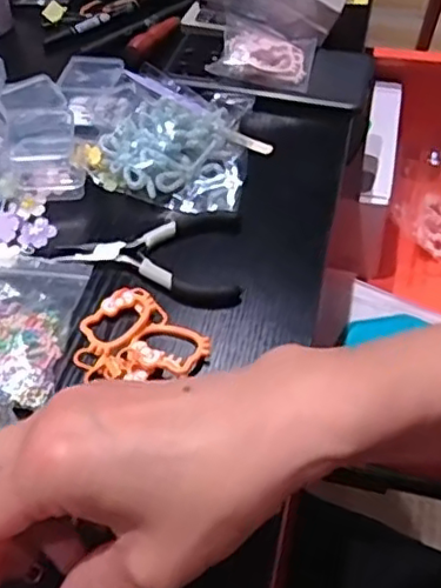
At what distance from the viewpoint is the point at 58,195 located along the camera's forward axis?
0.462 meters

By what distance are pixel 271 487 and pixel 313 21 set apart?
16.15 inches

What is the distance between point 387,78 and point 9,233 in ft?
1.331

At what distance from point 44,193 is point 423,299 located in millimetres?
354

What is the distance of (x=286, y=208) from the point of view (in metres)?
0.468

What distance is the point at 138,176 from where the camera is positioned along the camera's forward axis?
0.459m

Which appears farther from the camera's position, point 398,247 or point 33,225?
point 398,247

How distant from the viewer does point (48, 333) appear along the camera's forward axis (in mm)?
393

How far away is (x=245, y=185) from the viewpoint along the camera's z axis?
1.535 ft

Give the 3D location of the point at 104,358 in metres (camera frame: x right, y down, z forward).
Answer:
(-0.063, 0.034, 0.383)

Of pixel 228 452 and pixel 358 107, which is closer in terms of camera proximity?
pixel 228 452

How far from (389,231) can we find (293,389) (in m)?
0.389

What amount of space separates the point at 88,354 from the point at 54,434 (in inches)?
5.61

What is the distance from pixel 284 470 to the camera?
252 millimetres

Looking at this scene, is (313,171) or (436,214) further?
(436,214)

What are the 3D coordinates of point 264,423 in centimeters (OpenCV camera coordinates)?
(1.5, 4.5, 25.5)

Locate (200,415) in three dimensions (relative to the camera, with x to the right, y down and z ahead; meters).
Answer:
(-0.007, 0.043, 0.257)

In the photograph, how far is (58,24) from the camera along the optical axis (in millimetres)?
608

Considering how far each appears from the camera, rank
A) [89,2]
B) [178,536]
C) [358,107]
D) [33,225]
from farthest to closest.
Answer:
[89,2], [358,107], [33,225], [178,536]

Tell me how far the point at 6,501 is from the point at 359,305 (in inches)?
14.23

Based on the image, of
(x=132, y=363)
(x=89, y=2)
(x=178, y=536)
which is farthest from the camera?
(x=89, y=2)

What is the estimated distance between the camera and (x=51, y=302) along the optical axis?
404 mm

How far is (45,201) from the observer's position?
463 mm
